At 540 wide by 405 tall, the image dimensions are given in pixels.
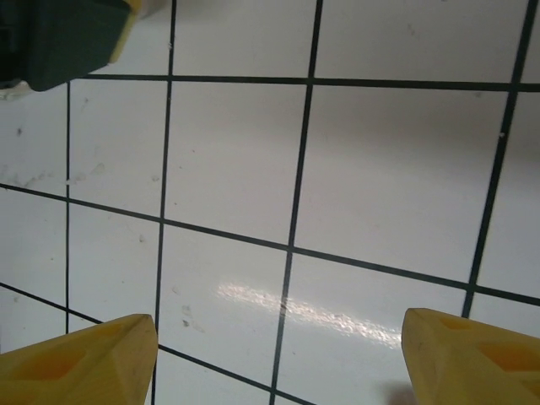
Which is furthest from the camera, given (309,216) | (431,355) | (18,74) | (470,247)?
(309,216)

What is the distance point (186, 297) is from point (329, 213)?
0.405 feet

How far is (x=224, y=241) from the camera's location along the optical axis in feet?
0.74

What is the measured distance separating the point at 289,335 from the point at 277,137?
0.413 ft

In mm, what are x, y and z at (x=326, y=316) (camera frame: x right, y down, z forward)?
(34, 68, 203)

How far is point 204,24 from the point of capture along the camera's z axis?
0.21m

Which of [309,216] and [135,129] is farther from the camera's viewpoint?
[135,129]

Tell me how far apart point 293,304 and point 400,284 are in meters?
0.07

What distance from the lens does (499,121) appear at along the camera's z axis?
15.9cm

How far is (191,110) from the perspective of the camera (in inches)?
8.79

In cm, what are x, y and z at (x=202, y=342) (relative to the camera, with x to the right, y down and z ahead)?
(-4.9, 9.9, 24.1)

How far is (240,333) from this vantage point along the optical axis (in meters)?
0.23

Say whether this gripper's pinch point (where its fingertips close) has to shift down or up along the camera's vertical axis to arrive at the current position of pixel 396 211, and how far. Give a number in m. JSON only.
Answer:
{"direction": "up", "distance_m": 0.032}

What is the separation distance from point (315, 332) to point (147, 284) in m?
0.13

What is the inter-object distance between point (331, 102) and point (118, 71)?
16.1 centimetres

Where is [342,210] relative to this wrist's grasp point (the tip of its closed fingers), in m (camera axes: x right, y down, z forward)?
(0.040, -0.032, 0.099)

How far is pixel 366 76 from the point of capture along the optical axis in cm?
17.9

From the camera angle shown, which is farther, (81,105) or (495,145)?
(81,105)

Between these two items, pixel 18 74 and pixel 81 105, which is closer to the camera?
pixel 18 74

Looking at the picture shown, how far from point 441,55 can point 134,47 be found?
198mm

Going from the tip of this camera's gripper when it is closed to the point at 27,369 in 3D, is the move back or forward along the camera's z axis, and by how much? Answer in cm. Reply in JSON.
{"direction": "back", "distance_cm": 2.8}

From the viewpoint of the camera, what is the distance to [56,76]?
14.7 centimetres

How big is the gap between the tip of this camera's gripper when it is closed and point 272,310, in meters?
0.13

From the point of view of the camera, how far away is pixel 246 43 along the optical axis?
203 millimetres

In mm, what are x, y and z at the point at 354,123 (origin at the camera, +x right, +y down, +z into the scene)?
(47, -46, 184)

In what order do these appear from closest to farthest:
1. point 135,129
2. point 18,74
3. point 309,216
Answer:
point 18,74 → point 309,216 → point 135,129

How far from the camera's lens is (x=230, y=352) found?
23.3cm
